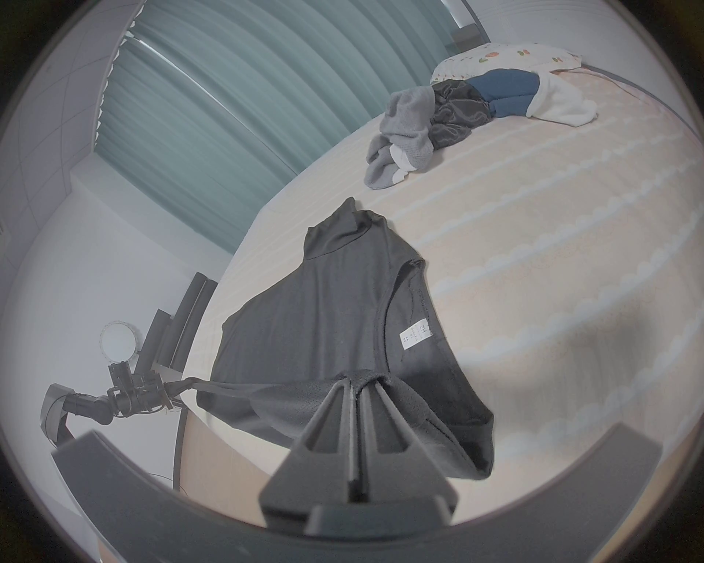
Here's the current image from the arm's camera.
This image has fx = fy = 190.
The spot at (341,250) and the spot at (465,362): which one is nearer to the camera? The nearer one is the spot at (465,362).
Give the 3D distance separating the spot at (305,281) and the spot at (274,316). 9.8 centimeters or so.
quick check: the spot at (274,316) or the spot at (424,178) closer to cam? The spot at (424,178), I think.
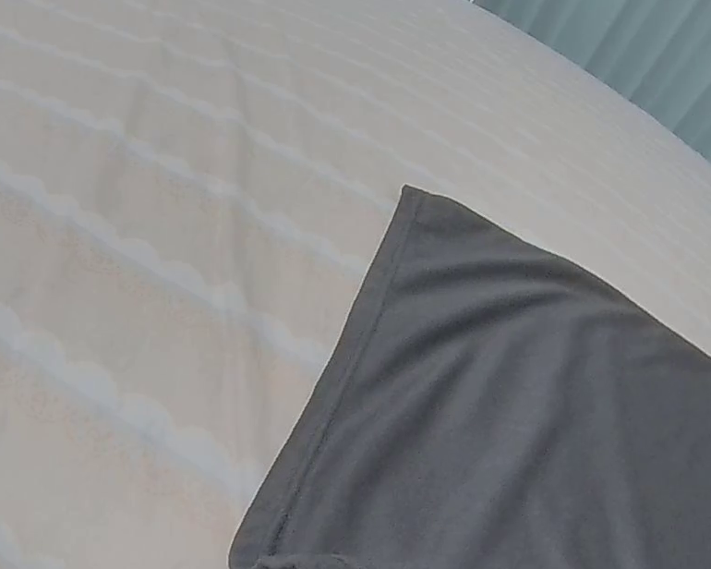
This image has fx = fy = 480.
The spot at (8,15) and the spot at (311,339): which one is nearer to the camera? The nearer one is the spot at (311,339).
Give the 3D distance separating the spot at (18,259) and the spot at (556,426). 30.8 centimeters or so.
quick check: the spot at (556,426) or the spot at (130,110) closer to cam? The spot at (556,426), I think.
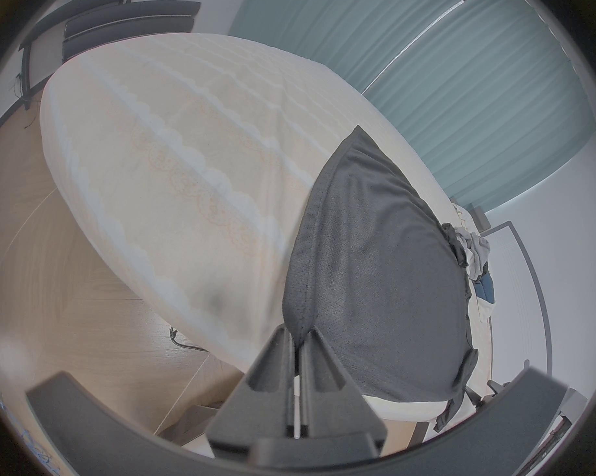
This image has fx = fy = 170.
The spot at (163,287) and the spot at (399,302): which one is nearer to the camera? The nearer one is the spot at (163,287).
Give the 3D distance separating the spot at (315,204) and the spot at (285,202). 2.9 centimeters or so.
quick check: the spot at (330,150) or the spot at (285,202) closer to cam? The spot at (285,202), I think.
